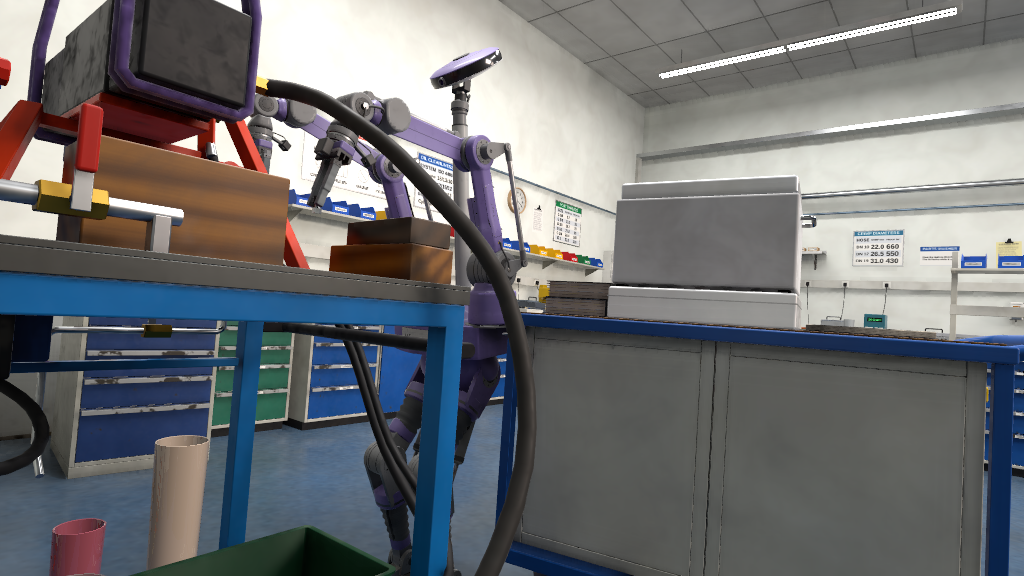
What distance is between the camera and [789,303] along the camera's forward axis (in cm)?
134.2

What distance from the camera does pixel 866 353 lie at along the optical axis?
1140 millimetres

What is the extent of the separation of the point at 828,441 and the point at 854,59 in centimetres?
744.7

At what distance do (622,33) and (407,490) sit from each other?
6.634 m

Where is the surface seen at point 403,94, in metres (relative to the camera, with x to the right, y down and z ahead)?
(-0.990, -1.766, 5.141)

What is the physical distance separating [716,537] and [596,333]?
0.528 m

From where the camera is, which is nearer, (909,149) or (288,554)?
(288,554)

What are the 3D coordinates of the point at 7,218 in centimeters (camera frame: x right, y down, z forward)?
(-272.4, -37.5, 304.2)

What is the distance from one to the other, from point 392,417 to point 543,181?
3665mm

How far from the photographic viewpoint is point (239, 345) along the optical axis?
1.408 metres

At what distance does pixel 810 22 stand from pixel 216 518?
277.20 inches

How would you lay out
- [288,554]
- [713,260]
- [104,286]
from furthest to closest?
[713,260], [288,554], [104,286]

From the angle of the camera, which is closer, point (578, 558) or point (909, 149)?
point (578, 558)

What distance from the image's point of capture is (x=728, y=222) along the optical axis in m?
1.431

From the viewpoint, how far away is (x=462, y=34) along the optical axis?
18.750ft

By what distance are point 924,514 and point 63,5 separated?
4.455 m

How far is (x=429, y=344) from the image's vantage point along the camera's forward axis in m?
0.982

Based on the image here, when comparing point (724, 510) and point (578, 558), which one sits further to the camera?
point (578, 558)

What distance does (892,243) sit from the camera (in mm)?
6761

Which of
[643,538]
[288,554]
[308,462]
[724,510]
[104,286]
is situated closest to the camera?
[104,286]

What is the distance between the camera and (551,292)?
5.573ft

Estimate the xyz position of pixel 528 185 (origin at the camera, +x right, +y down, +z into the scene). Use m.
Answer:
(0.194, -1.208, 6.638)

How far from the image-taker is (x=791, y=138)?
24.309 feet
